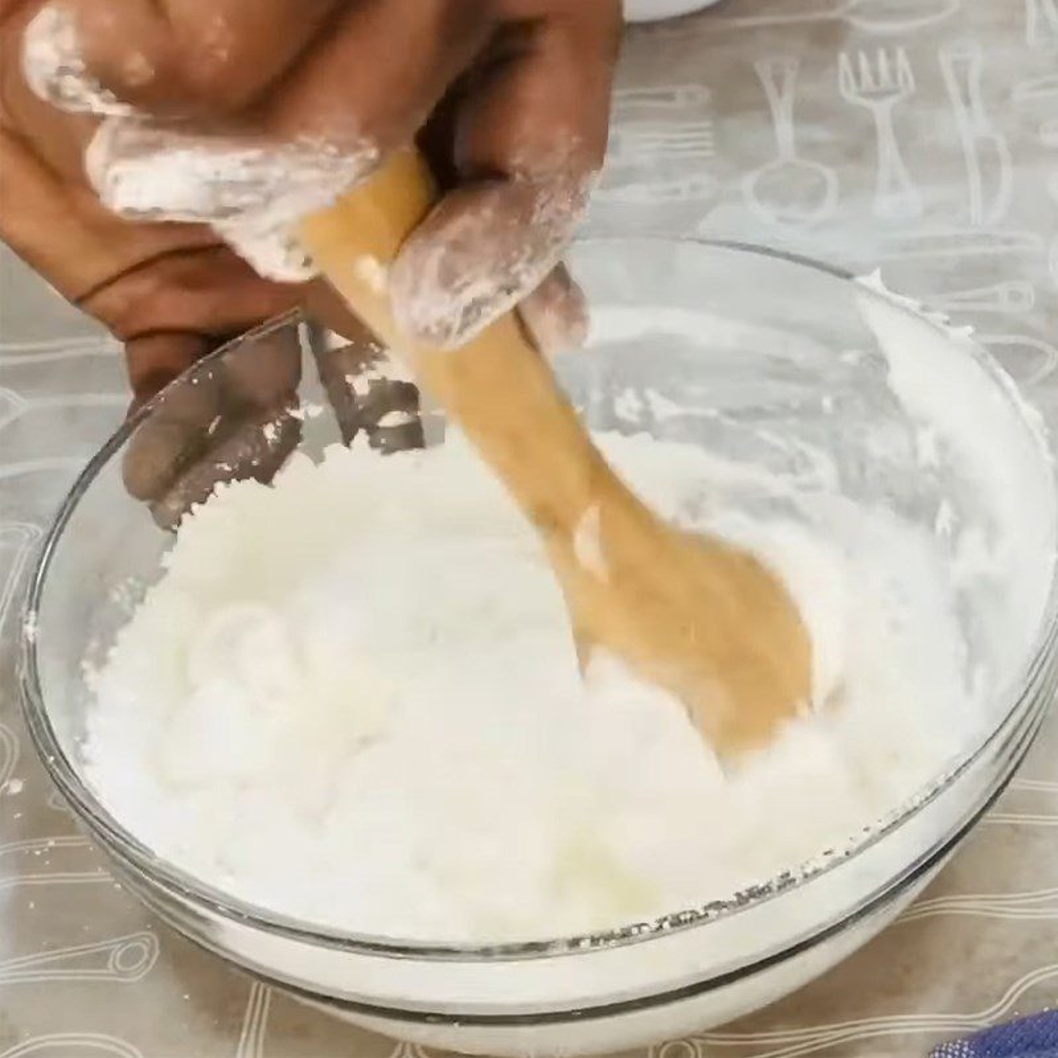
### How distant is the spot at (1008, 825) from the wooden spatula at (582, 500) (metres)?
around 0.141 m

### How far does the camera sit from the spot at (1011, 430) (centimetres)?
around 63.4 cm

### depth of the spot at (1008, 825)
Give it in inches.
around 24.9 in

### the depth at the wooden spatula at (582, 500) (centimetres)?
around 60.7 cm

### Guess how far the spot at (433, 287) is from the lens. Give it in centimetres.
around 53.7 cm

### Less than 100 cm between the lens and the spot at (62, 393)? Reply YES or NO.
YES

